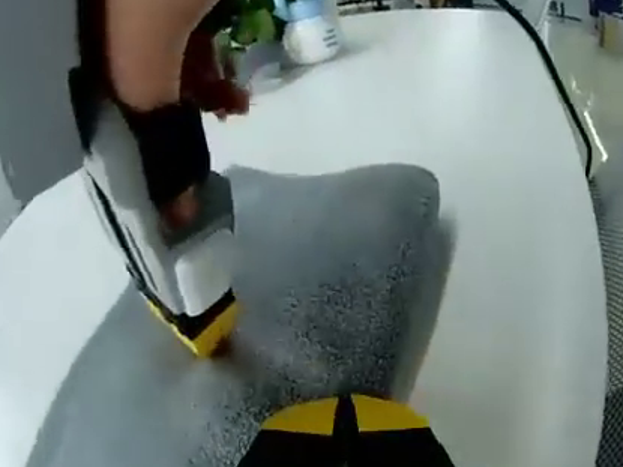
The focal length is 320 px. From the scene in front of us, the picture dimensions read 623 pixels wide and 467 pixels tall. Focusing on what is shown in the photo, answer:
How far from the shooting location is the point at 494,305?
135mm

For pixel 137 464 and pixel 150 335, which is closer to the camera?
pixel 137 464

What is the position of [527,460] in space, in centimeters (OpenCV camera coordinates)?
(8.2, 9.0, 7.9)

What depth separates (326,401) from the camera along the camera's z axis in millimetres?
97

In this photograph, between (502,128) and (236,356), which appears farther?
(502,128)

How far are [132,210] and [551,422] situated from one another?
0.541 ft

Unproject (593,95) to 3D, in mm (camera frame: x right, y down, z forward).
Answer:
(2445, -1324, 1793)

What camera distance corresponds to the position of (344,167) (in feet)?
0.838

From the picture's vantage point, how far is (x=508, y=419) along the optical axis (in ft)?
0.311

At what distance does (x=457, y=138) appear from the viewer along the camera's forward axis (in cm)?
24.8

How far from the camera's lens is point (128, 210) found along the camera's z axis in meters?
0.069

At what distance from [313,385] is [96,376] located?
0.485 ft

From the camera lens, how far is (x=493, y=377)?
4.35 inches

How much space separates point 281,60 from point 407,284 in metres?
0.509

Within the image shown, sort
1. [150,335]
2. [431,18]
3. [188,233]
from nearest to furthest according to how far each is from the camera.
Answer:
[188,233] → [150,335] → [431,18]

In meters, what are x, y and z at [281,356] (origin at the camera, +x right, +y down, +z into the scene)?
(-0.014, 0.052, 0.129)

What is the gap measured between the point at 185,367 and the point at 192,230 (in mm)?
94

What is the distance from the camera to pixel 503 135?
23.6cm

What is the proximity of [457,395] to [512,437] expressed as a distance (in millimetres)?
32

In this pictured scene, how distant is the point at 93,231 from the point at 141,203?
0.352 m

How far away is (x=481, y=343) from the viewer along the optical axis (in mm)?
124

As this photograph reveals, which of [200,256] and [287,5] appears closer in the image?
[200,256]

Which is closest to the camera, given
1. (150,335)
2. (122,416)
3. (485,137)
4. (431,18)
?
(122,416)
